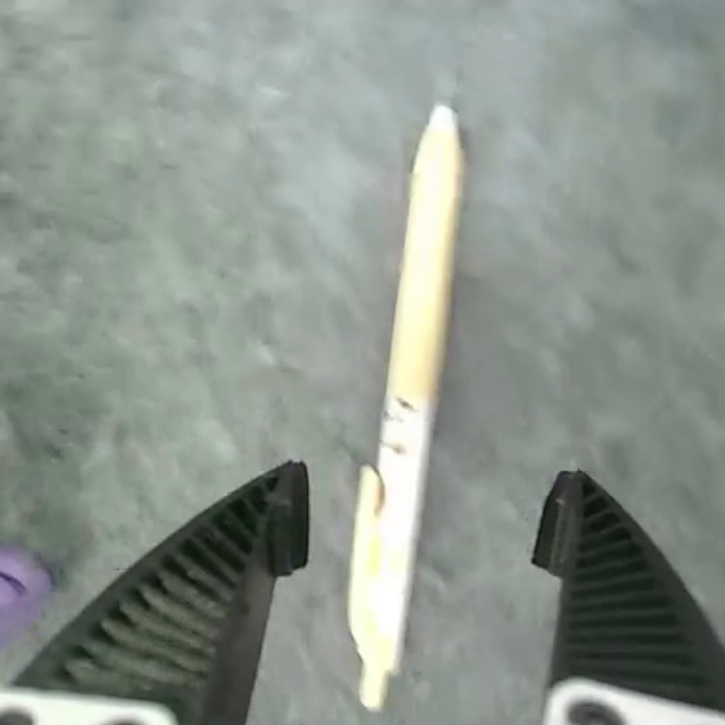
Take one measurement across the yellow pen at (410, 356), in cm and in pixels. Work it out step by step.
Actual span ≈ 15.2 cm
Edges: (362, 702), (446, 104)
Apparent span = sqrt((446 - 362)^2 + (702 - 104)^2) = 604 px
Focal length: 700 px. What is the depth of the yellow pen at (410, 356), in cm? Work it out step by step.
Distance = focal length * actual span / apparent span = 700 * 15.2 / 604 = 17.6 cm
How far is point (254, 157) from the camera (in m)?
0.17
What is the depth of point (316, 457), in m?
0.18
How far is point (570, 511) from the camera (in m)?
0.12
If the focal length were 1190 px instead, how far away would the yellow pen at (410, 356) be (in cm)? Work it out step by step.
Distance = focal length * actual span / apparent span = 1190 * 15.2 / 604 = 29.9 cm
